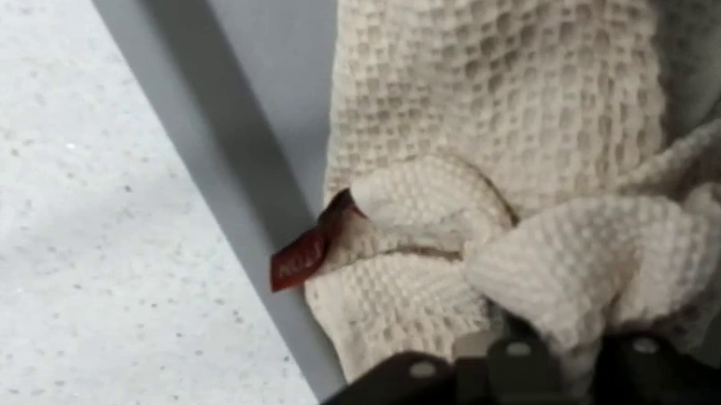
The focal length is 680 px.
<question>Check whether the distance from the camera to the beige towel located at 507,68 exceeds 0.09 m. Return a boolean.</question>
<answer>true</answer>
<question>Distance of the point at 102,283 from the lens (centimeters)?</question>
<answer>22.4 cm</answer>
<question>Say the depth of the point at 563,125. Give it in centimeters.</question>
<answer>13.7 cm</answer>
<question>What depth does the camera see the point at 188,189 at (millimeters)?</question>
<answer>204 mm</answer>
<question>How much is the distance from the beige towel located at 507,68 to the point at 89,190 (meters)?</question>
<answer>0.133 m</answer>
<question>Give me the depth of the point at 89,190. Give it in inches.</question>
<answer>8.2 in</answer>
